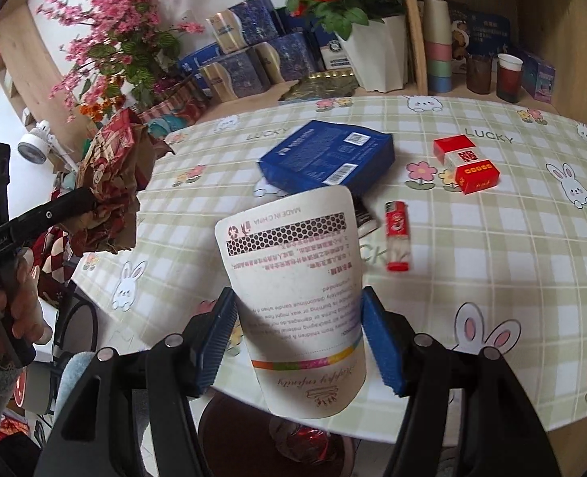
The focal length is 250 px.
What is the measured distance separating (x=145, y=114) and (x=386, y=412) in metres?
1.01

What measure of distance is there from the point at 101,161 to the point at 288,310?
17.3 cm

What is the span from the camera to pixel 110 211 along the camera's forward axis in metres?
0.16

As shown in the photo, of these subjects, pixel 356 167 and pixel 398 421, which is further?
pixel 356 167

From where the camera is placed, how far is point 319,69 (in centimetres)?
66.6

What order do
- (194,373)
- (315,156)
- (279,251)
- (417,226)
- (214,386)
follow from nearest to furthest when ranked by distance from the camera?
(194,373) < (279,251) < (214,386) < (417,226) < (315,156)

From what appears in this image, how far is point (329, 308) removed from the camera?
10.1cm

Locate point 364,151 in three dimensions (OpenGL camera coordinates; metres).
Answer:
(0.081, 0.100, -0.264)

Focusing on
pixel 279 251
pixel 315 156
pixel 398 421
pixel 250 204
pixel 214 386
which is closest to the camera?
pixel 279 251

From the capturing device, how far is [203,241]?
33.9cm

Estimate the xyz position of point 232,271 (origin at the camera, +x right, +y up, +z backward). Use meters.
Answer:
(-0.028, -0.015, -0.111)

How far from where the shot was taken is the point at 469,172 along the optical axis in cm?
23.2

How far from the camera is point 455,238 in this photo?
0.22 meters

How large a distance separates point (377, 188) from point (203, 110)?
2.621ft

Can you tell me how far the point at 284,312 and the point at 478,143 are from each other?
38.1 centimetres

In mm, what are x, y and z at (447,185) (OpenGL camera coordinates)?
(192, 65, -260)

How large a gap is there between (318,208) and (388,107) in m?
0.42

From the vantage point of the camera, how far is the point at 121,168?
149 millimetres

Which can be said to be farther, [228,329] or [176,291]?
[176,291]

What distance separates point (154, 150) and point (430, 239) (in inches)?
11.04

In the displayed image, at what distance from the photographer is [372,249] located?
0.25 meters

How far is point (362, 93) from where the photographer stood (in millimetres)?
514

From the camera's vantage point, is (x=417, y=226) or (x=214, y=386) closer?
(x=214, y=386)
